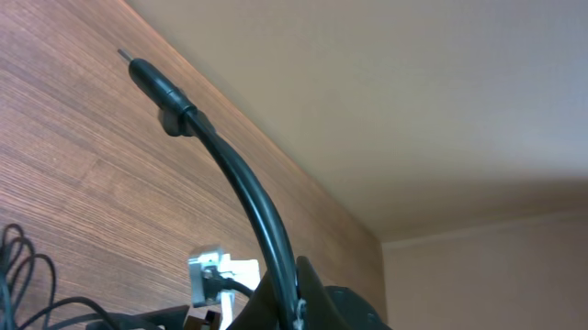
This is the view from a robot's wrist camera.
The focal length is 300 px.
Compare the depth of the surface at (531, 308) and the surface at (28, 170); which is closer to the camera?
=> the surface at (28, 170)
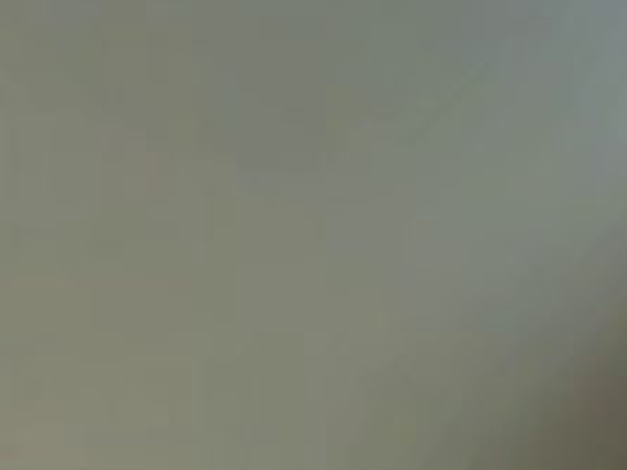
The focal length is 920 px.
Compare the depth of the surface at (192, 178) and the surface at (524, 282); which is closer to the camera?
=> the surface at (192, 178)
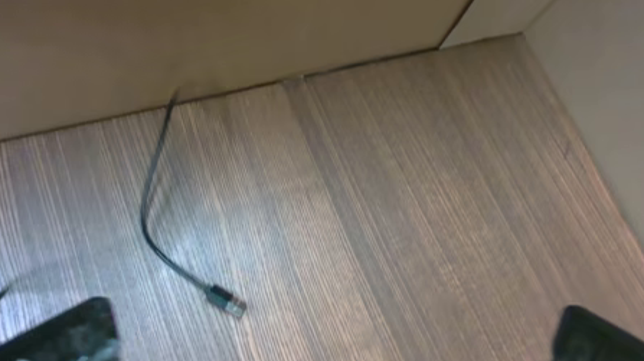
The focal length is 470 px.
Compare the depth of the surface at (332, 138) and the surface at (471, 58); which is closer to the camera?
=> the surface at (332, 138)
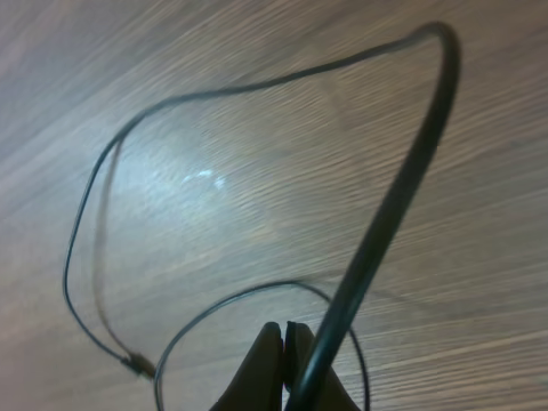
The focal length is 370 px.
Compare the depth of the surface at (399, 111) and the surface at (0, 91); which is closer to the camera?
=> the surface at (399, 111)
